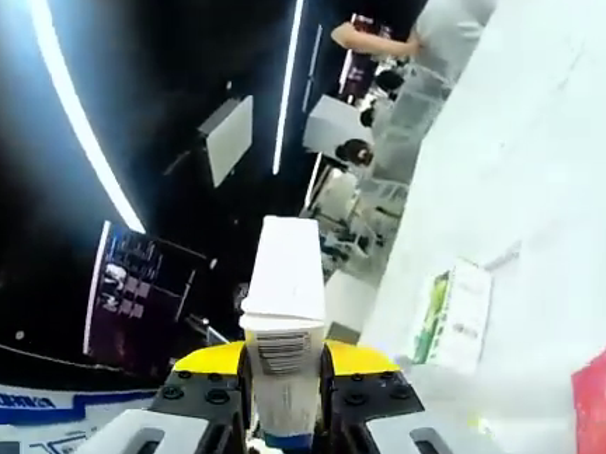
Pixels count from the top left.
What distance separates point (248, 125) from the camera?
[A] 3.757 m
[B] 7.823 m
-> A
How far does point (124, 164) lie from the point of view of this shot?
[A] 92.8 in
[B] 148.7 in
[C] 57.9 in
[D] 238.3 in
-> A
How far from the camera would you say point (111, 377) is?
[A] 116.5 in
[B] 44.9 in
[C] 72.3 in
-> A
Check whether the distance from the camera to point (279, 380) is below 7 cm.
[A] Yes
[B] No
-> B
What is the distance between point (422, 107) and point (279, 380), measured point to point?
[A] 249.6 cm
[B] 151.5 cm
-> A
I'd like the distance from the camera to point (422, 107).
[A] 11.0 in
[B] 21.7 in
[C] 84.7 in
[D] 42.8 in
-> C
